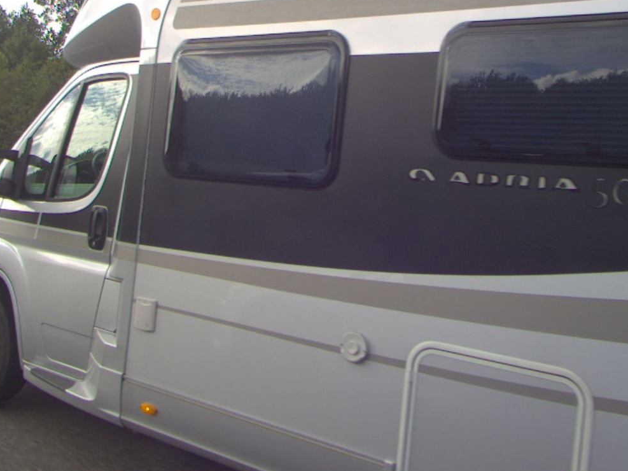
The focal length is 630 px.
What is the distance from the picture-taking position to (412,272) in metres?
2.18

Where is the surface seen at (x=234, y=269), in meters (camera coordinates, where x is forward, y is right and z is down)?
(2.79, -0.35, 0.15)

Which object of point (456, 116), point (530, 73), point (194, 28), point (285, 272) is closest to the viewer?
point (530, 73)

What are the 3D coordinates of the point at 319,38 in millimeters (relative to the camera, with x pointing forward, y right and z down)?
(2513, 24, -769)

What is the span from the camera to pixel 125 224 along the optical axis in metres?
3.23

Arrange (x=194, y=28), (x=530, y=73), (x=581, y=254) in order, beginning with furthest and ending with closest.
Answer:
(x=194, y=28)
(x=530, y=73)
(x=581, y=254)

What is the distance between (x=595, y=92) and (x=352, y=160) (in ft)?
3.12

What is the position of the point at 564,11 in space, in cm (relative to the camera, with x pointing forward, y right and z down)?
(200, 81, -70)

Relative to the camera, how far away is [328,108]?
8.27 ft

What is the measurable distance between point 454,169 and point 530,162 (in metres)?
0.30

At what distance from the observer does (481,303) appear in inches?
83.8

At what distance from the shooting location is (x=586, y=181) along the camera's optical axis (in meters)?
1.97

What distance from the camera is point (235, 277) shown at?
2832 mm

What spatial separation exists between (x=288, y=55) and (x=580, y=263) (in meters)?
1.39

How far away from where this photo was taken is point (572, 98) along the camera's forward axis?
1.98 m

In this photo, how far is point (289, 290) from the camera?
256cm

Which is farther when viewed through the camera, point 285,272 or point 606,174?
point 285,272

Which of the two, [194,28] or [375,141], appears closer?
[375,141]

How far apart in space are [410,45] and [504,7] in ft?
1.18

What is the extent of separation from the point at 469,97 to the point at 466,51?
6.6 inches

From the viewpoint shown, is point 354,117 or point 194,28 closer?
point 354,117

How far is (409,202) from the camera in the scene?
2.30 meters

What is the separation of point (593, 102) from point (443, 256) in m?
0.70
